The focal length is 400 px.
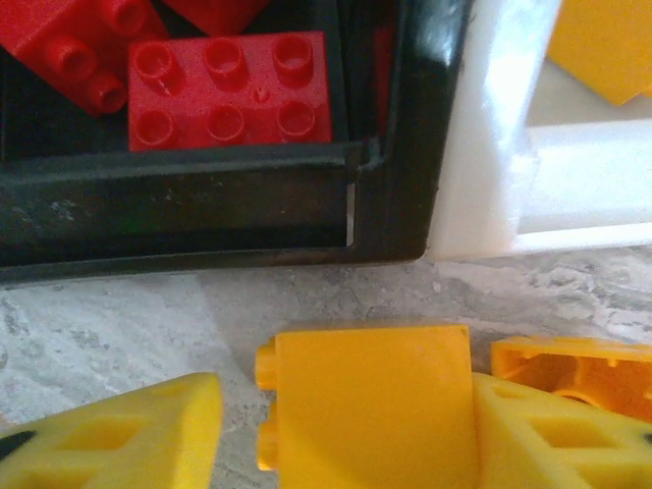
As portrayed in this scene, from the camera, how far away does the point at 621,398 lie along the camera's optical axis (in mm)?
76

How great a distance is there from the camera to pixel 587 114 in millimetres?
115

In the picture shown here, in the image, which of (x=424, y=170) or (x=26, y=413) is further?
(x=26, y=413)

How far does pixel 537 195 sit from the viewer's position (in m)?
0.073

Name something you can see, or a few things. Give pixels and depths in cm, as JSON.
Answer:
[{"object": "black bin", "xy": [204, 204], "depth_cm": 7.3}, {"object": "orange lego", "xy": [367, 408], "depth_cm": 7.7}]

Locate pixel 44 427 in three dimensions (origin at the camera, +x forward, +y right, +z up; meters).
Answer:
(0.065, -0.047, -0.030)

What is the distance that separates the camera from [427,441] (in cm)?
7.6

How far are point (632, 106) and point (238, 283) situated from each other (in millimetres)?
125

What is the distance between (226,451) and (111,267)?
58 mm

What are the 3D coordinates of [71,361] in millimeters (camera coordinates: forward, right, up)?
(107, -70, -31)

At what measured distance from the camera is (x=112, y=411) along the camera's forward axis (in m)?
0.071

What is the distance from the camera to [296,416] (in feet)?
0.254

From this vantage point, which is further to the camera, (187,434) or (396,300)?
(396,300)

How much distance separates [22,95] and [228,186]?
0.087 meters

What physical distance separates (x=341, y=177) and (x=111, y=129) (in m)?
0.080

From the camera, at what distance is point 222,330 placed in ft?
0.357

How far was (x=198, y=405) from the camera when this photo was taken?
0.080 meters
